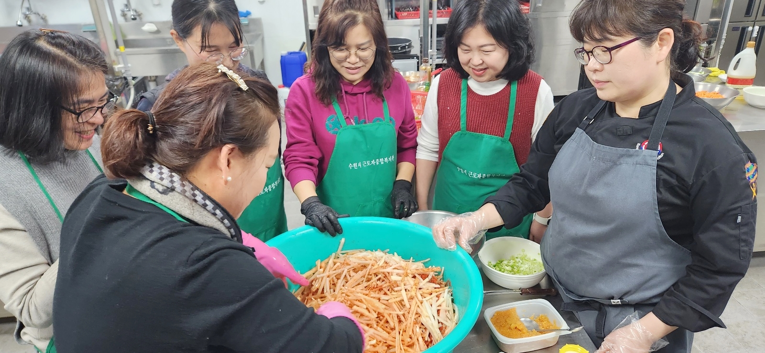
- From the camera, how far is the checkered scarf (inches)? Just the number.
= 30
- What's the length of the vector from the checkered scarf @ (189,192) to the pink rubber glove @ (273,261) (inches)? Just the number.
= 13
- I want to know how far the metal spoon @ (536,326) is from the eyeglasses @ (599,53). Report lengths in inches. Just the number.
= 21
